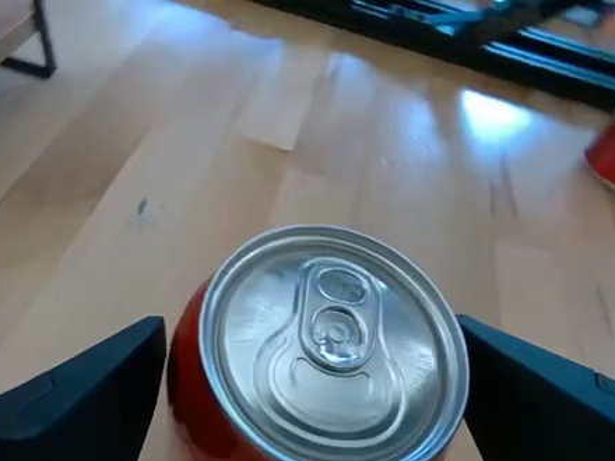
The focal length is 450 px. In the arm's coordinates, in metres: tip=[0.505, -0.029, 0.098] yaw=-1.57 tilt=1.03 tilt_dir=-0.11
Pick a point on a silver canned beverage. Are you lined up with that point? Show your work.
Silver canned beverage: at (319, 355)
Spot straight below the gripper: (298, 334)
Offset right in the picture: about -0.002 m
Offset up in the picture: about -0.015 m
Picture right, in the arm's axes = (cos(yaw), sin(yaw)) = (cos(-1.57), sin(-1.57)) = (0.001, -1.000)
Picture up, in the arm's axes = (-sin(yaw), cos(yaw)) = (1.000, 0.001)
Move = offset right * picture right + offset up * picture up = -0.002 * (0.001, -1.000) + (-0.015) * (1.000, 0.001) = (-0.015, 0.002) m
New position = tip + move = (0.505, -0.029) + (-0.015, 0.002) = (0.490, -0.027) m
Distance to move = sqrt((-0.015)^2 + 0.002^2) = 0.015 m
Lined up (within 0.02 m)? 0.015 < 0.02, so yes
